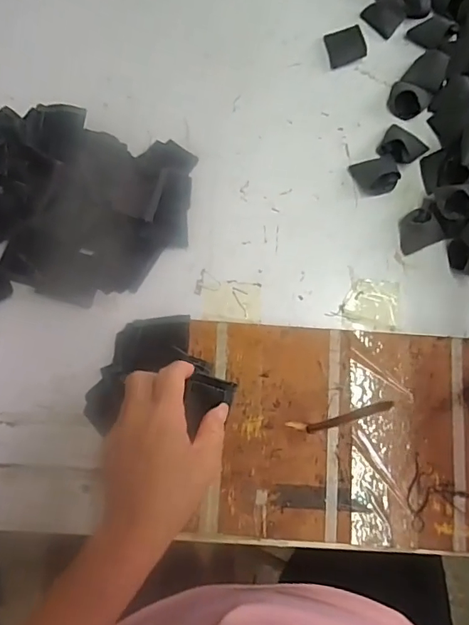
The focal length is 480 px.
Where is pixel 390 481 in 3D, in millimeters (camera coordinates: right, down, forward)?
(130, 140, 401)

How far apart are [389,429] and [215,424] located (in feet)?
0.506

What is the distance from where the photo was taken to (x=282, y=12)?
1.815ft

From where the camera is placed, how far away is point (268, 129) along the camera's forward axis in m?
0.499

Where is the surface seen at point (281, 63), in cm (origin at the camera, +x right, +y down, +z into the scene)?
(5.0, -26.7, 51.9)

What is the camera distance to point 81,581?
30.6cm

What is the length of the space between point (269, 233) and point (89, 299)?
182 millimetres

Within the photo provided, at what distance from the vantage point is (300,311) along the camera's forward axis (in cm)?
45.2

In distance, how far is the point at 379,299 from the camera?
453 millimetres

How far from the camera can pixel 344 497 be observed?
40.2 centimetres

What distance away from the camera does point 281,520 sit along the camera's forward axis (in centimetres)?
39.7

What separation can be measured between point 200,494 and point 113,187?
0.948ft

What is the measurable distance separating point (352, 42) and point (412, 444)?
409mm

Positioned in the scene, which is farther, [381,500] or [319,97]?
[319,97]

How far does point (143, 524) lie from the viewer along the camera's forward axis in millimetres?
311

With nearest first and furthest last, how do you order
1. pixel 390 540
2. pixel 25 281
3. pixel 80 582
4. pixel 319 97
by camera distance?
pixel 80 582, pixel 390 540, pixel 25 281, pixel 319 97

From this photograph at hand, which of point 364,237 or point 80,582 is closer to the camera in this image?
point 80,582

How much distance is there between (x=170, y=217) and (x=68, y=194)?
0.100m

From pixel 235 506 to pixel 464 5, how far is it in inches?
21.79

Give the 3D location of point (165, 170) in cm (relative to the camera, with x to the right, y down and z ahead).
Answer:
(-6.6, -13.6, 46.2)

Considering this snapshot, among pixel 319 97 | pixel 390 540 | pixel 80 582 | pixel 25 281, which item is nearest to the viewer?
pixel 80 582

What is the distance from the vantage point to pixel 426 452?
40.9cm

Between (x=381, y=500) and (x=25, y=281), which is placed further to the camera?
(x=25, y=281)
